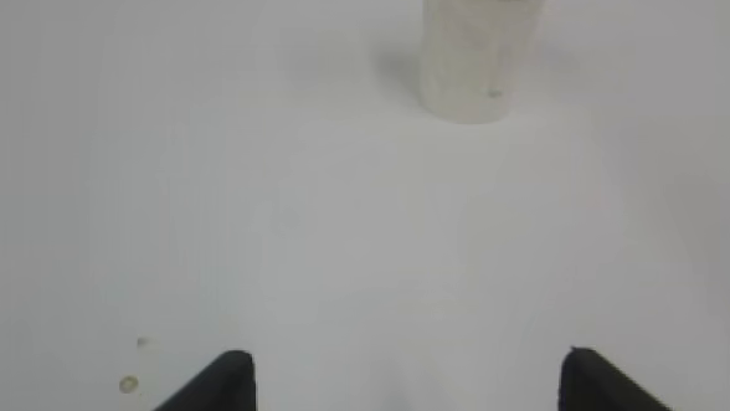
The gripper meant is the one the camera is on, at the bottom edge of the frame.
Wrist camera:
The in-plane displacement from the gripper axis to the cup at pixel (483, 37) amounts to 1.5 in to the right and 2.2 in up.
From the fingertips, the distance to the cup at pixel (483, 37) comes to 9.1 in.
